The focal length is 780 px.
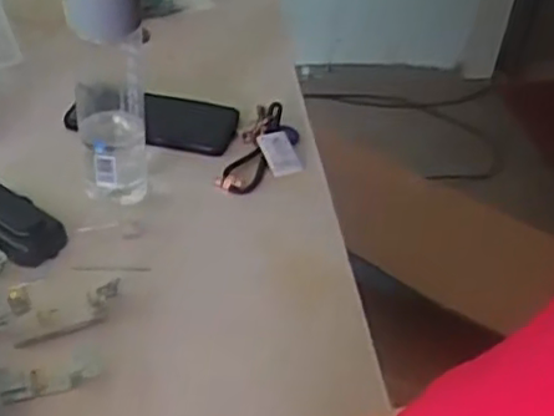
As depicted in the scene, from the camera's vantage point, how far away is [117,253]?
2.099 ft

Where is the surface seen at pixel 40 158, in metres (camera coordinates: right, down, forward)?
(-0.225, -0.047, 0.730)

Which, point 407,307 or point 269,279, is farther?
point 407,307

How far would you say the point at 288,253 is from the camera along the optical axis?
665mm

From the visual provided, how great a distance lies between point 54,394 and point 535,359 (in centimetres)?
33.6

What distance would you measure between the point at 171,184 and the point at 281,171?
107mm

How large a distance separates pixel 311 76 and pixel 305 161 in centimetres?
186.2

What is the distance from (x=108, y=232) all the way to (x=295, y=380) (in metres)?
0.202

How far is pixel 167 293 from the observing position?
627mm

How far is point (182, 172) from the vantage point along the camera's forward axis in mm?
738

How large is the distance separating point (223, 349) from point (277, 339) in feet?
0.142

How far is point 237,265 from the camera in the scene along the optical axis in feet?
2.135

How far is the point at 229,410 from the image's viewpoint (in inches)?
21.62

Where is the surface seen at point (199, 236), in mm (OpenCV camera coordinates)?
(-67, 24, 674)

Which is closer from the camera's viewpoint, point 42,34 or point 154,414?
point 154,414

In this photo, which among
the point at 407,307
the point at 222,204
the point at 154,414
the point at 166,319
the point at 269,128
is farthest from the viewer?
the point at 407,307

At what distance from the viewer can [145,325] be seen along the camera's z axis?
23.28 inches

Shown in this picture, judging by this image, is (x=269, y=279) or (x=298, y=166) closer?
(x=269, y=279)

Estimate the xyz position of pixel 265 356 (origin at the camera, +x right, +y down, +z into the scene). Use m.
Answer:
(-0.008, 0.113, 0.588)

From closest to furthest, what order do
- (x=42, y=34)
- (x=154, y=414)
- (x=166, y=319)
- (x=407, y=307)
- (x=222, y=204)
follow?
(x=154, y=414) < (x=166, y=319) < (x=222, y=204) < (x=42, y=34) < (x=407, y=307)

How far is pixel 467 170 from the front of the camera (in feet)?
7.439

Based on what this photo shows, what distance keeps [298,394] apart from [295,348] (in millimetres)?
40

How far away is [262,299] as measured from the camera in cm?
63.0
